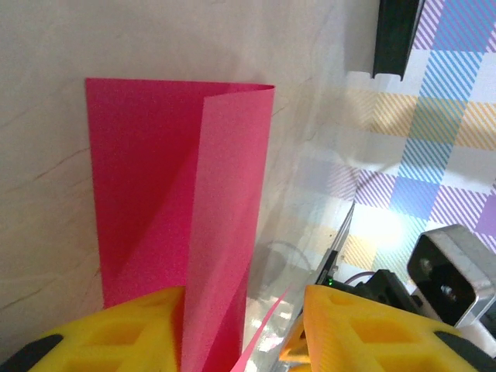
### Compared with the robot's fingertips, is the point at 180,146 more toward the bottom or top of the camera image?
top

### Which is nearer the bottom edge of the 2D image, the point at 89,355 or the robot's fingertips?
the point at 89,355

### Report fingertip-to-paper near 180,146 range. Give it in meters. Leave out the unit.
0.053

